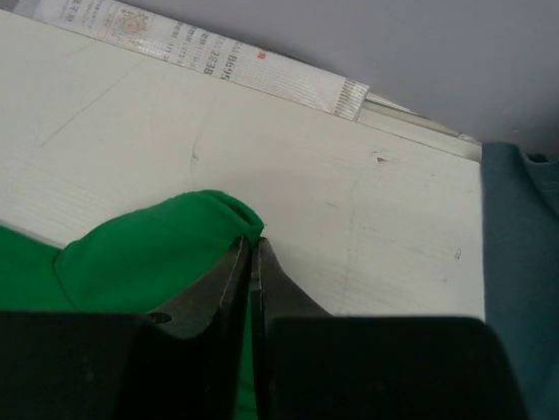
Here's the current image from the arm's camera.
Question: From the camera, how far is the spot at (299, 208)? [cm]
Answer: ~27.4 centimeters

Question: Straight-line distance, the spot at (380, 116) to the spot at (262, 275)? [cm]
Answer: ~23.8 centimeters

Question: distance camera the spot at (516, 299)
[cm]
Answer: ~25.0 centimeters

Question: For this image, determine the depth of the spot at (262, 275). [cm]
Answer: ~10.5 centimeters

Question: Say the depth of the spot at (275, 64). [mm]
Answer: ~316 millimeters

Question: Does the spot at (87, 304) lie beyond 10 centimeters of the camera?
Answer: yes

